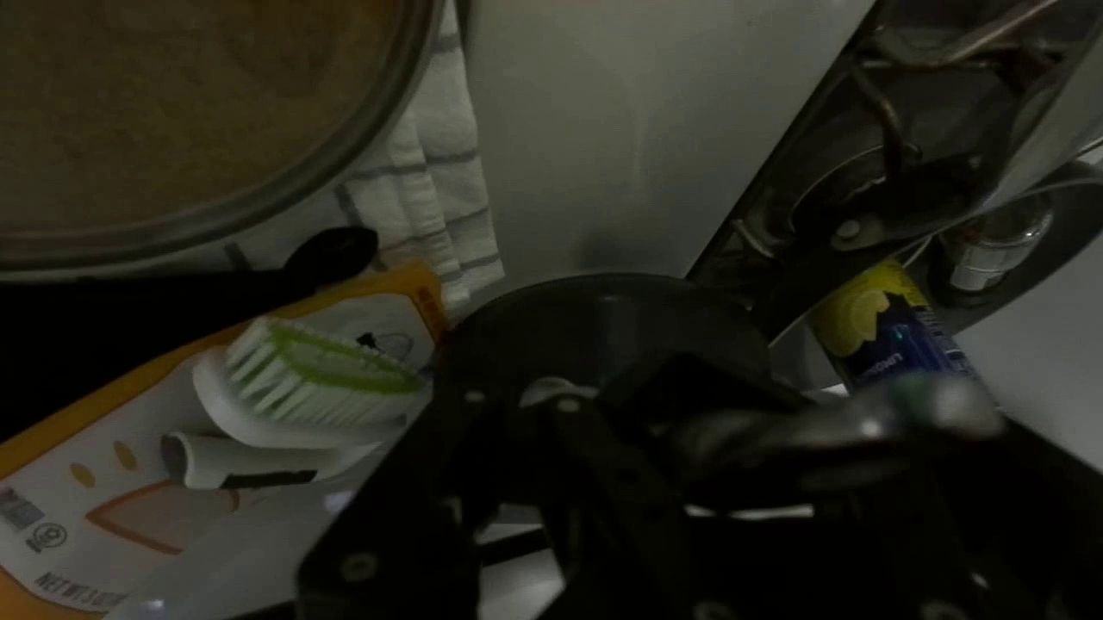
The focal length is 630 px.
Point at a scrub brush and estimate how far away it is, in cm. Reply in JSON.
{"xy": [296, 388], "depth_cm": 20.1}
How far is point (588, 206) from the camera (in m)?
0.30
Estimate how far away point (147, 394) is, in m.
0.20
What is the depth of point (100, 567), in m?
0.21
